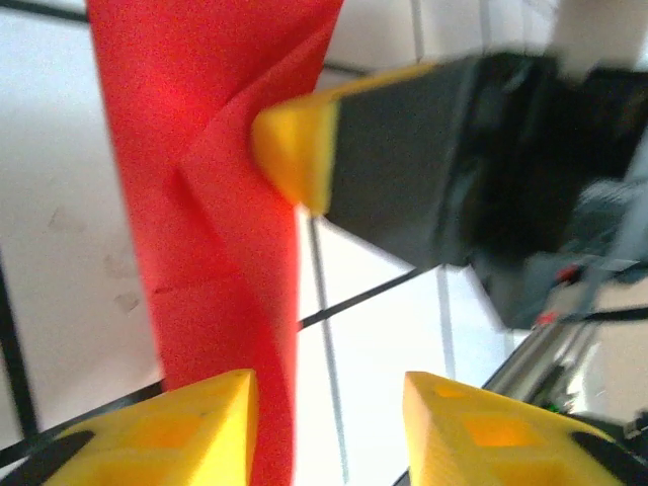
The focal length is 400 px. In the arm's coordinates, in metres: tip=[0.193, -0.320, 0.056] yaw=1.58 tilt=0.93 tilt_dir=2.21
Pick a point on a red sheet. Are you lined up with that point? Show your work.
Red sheet: at (189, 70)
Where the gripper would land if it went straight down: (217, 357)
Offset right in the image ~ -0.010 m
Offset up in the image ~ 0.088 m
Image right, in the arm's axes = (cos(yaw), sin(yaw)) = (cos(1.58), sin(1.58)) = (-0.009, 1.000)
Image up, in the arm's axes = (-sin(yaw), cos(yaw)) = (-1.000, -0.009)
Move = offset right * image right + offset up * image up = -0.010 * (-0.009, 1.000) + 0.088 * (-1.000, -0.009) = (-0.088, -0.011) m
Target = tip + move = (0.193, -0.320) + (-0.088, -0.011) = (0.105, -0.331) m
Distance to move = sqrt((-0.088)**2 + (-0.011)**2) = 0.089 m
Lined up (within 0.02 m)? 0.089 >= 0.02, so no
